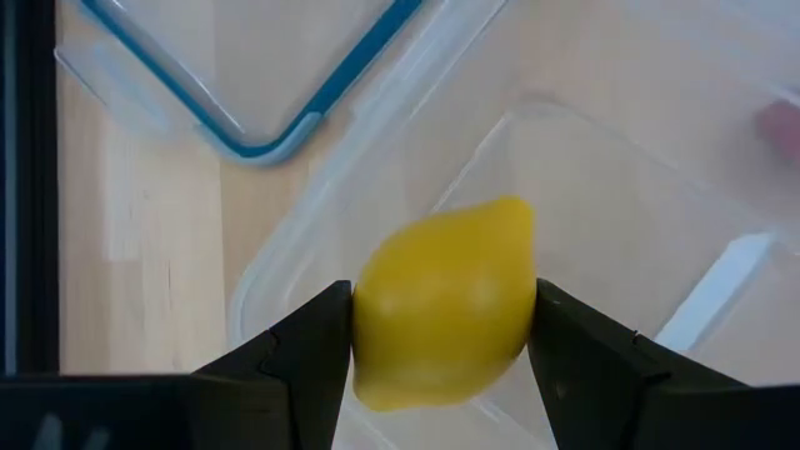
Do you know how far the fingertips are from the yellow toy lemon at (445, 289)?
approx 2.9 centimeters
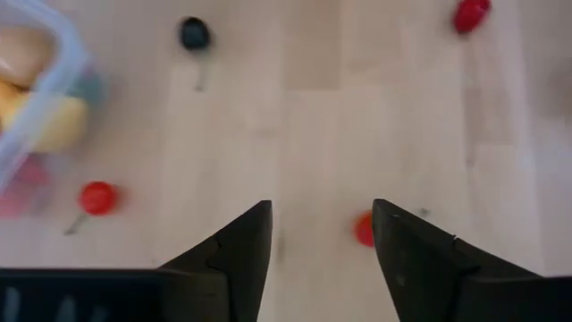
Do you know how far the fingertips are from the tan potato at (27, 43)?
approx 24.9 centimeters
